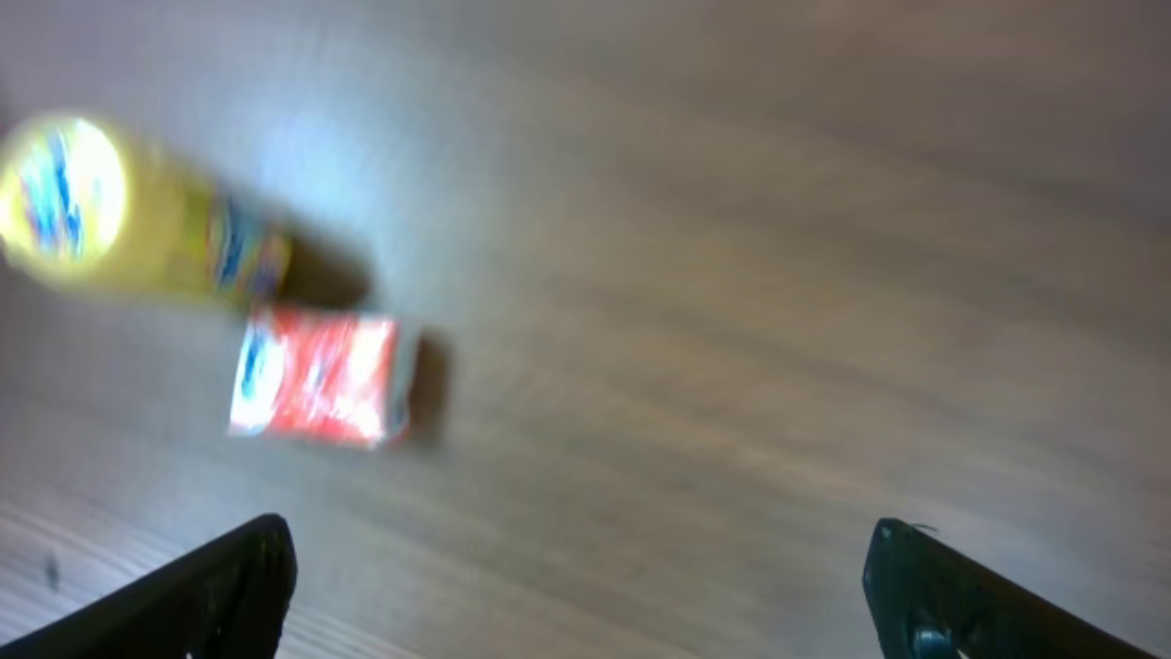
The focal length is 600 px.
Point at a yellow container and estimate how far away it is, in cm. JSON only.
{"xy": [119, 222], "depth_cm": 19.1}
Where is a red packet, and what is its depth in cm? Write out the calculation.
Location: (326, 363)
Opposite edges: (239, 367), (408, 385)
Apparent size = sqrt((408 - 239)^2 + (385 - 367)^2) = 170 px
True size ≈ 7.0 cm
Distance = focal length * true size / apparent size = 600 * 7.0 / 170 = 24.7 cm
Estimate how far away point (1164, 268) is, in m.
0.245
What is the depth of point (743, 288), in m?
0.261
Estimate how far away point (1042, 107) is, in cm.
25.4
